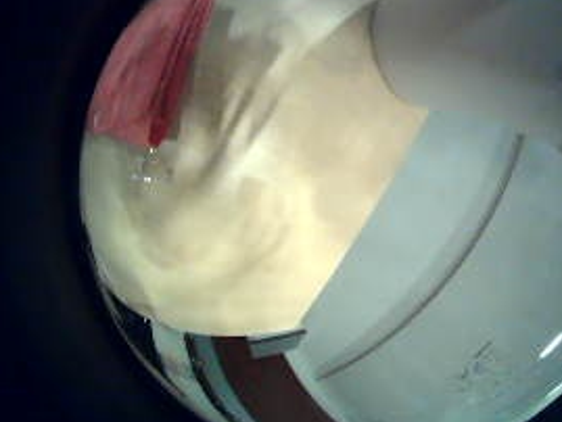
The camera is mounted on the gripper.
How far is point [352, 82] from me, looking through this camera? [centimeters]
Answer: 11.1 centimeters.
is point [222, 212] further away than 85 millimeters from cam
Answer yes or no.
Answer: yes
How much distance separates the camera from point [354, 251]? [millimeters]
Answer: Maybe 773 millimeters.
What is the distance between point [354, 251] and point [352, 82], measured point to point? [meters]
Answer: Roughly 0.812 meters.
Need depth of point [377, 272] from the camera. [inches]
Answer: Its depth is about 24.8 inches.
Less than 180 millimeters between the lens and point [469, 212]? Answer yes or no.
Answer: no
